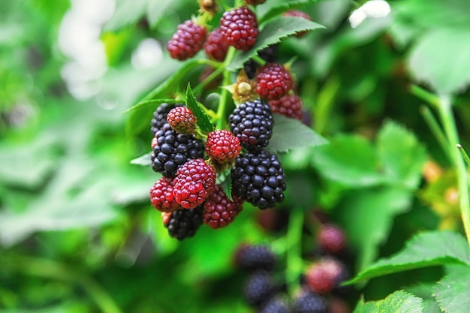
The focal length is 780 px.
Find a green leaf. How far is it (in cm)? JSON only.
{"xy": [274, 36], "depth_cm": 30.9}
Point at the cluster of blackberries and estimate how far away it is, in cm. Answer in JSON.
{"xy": [191, 173], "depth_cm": 28.5}
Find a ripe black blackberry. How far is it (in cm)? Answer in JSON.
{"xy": [259, 179], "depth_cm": 29.4}
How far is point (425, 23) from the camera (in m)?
0.44
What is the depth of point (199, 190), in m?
0.28
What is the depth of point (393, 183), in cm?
43.5
